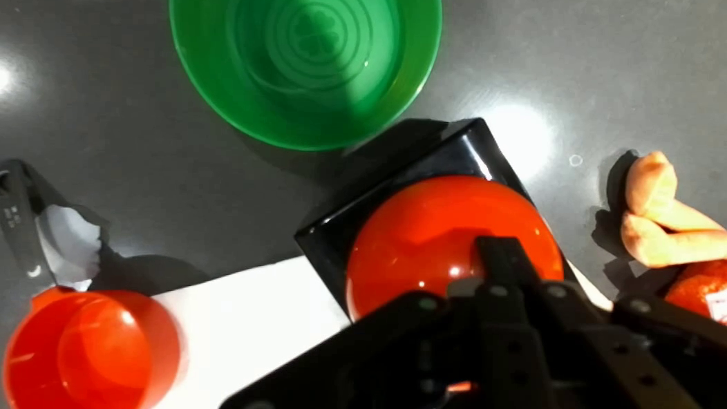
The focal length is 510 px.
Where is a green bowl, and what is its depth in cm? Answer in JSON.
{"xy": [309, 43], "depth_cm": 27.0}
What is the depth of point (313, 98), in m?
0.275
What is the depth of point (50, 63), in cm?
26.6
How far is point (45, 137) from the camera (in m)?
0.272
